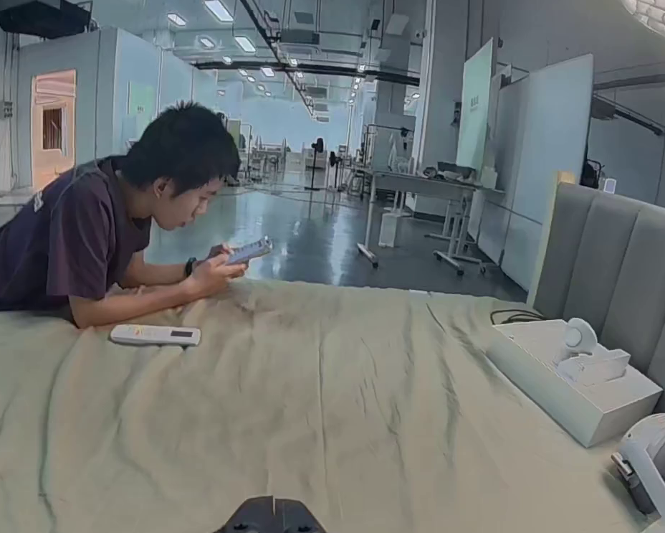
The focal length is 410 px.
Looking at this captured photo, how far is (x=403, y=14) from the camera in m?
6.17

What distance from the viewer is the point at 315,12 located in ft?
21.23

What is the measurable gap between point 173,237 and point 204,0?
5101 mm

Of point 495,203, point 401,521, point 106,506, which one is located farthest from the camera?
point 495,203

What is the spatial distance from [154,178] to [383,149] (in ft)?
20.21

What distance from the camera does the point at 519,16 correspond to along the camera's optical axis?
5263 millimetres

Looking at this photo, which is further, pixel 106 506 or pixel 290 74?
pixel 290 74

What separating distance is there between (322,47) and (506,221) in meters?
4.94

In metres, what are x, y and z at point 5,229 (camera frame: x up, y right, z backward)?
(0.105, -0.670, -0.666)

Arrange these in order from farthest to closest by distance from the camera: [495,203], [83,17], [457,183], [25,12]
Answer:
[83,17] → [25,12] → [495,203] → [457,183]

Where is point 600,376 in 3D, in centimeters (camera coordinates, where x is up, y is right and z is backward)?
(-16.0, 45.0, -57.3)

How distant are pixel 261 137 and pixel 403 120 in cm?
232.2

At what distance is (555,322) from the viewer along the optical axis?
0.77 m

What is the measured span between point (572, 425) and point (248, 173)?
6448 mm

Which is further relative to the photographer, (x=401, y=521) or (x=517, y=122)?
(x=517, y=122)

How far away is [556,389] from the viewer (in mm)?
558

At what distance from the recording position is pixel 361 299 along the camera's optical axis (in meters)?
0.96

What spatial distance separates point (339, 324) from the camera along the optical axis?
2.622ft

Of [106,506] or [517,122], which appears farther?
[517,122]

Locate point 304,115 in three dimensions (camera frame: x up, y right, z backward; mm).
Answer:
(2553, -404, -6670)

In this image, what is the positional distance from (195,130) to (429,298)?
2.220 feet

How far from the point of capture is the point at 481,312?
3.205 ft

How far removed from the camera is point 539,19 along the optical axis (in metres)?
5.28
